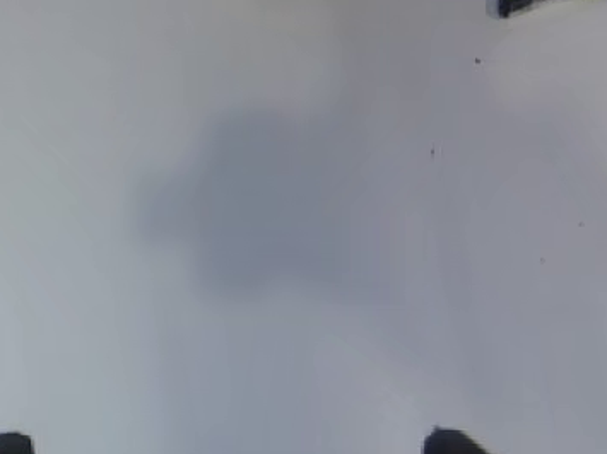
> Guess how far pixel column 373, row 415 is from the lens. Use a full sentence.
The z-distance from the camera to pixel column 373, row 415 is 0.303 meters.
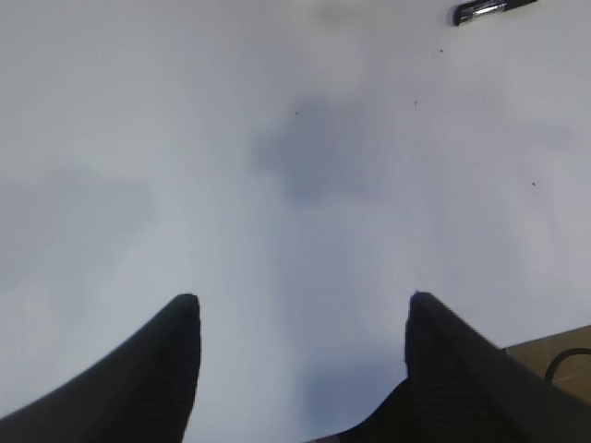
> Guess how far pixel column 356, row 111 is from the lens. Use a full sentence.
The z-distance from the camera to pixel column 356, row 111 is 0.300 meters.
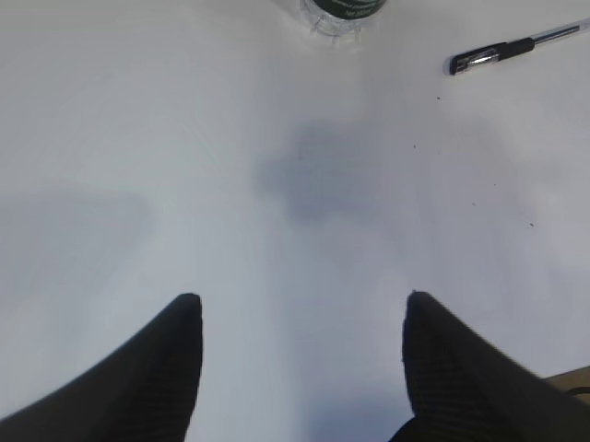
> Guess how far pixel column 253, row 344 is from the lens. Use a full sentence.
The z-distance from the camera to pixel column 253, row 344 is 0.285 meters.
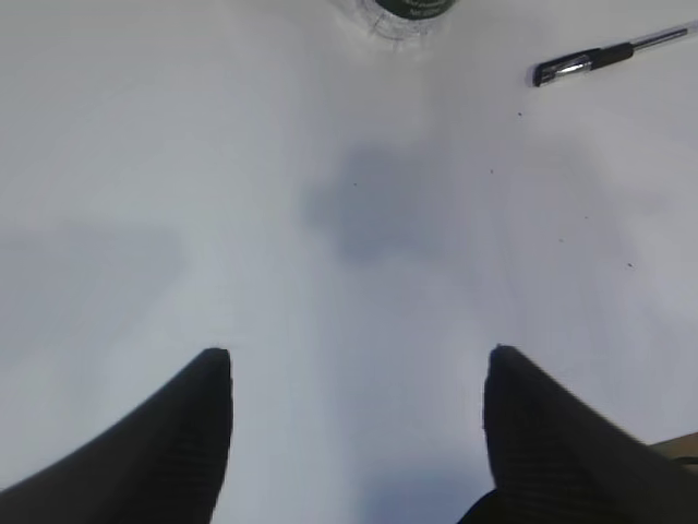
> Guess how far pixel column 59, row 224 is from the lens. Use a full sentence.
The z-distance from the camera to pixel column 59, row 224 is 0.277 meters.
